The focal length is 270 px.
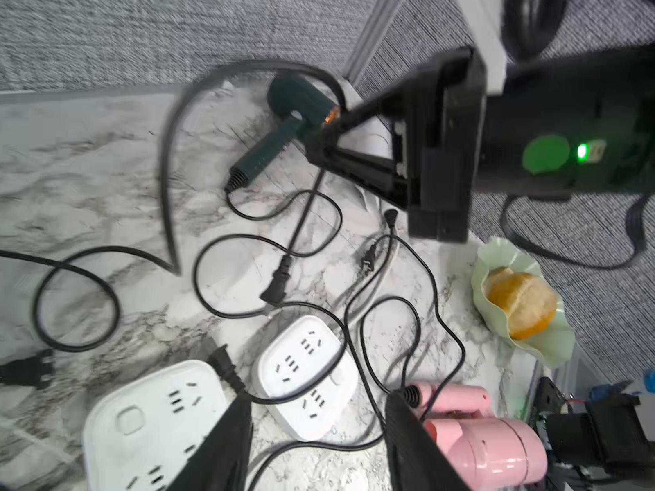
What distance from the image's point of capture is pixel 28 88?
0.293m

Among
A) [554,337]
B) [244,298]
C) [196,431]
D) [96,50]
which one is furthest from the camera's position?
[554,337]

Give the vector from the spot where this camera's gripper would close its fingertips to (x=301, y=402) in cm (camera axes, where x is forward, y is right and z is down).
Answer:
(16.7, -2.0, 8.9)

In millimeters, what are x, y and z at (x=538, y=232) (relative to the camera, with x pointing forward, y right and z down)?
(611, 445, -26)

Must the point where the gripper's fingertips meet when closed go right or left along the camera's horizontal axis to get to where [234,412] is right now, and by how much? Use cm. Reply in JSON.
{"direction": "left", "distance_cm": 2.2}

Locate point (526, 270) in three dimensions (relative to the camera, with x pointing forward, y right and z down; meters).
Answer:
(0.555, 0.383, 0.046)

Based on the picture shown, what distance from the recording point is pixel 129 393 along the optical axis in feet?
0.657

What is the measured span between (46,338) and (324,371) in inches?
9.58

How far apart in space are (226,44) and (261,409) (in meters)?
0.517

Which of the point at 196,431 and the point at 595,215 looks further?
the point at 595,215

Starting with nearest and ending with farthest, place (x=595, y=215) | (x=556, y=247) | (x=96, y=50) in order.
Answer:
1. (x=96, y=50)
2. (x=595, y=215)
3. (x=556, y=247)

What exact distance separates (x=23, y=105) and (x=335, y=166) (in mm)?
371

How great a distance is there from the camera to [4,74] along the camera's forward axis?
0.288 meters

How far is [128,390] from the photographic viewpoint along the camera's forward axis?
201 mm

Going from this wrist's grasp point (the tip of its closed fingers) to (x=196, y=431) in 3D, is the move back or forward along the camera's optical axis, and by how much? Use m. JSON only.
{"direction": "back", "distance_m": 0.025}

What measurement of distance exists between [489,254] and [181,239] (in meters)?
0.500

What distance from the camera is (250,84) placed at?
49.1cm

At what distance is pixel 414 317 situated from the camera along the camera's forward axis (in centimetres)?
42.5

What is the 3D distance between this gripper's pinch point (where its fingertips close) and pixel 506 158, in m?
0.120

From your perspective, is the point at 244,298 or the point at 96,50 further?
the point at 96,50

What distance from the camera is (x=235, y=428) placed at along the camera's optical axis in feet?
0.245

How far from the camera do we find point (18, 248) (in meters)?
0.227

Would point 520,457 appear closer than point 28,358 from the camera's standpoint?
No

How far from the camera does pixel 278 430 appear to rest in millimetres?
265

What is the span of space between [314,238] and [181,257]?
17.8cm

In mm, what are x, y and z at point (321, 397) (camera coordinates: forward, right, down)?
(272, -6, 142)

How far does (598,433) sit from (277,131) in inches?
22.30
